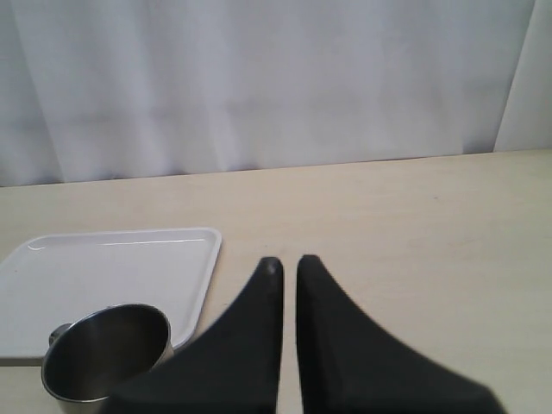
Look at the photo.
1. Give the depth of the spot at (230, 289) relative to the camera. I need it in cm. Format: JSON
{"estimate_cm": 41.5}
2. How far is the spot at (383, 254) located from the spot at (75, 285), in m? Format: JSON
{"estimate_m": 0.318}
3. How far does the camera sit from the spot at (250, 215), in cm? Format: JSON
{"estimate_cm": 53.2}
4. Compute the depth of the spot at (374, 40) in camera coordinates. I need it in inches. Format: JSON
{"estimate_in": 21.4}
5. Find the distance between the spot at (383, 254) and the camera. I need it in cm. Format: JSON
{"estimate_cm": 44.4}
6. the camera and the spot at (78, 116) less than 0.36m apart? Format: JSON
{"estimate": false}
